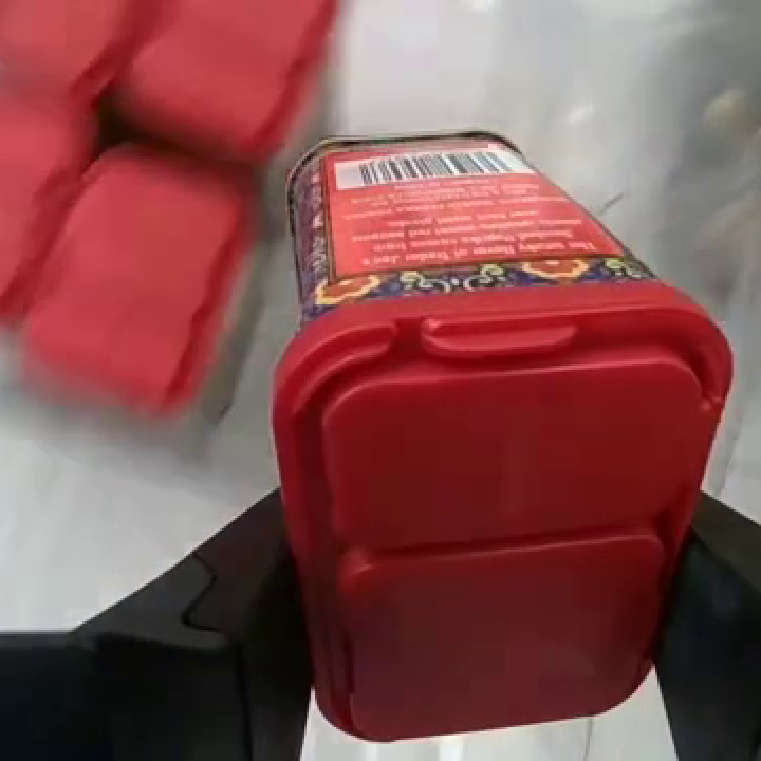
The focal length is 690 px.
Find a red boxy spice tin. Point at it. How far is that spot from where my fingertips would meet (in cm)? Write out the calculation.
Where the fingertips would meet: at (471, 506), depth ≈ 11.0 cm
Red boxy spice tin: at (499, 425), depth ≈ 6.8 cm
Ahead = object depth - fingertip depth = 6.8 - 11.0 = -4.2 cm
Right of the fingertips ≈ -0.1 cm
Down from the fingertips ≈ -1.5 cm
Total distance = √(ahead² + right² + down²) = √((-4.2)² + (-0.1)² + (-1.5)²) = 4.5 cm
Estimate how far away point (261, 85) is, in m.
0.19
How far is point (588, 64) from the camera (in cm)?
30.7
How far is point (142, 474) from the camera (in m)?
0.26
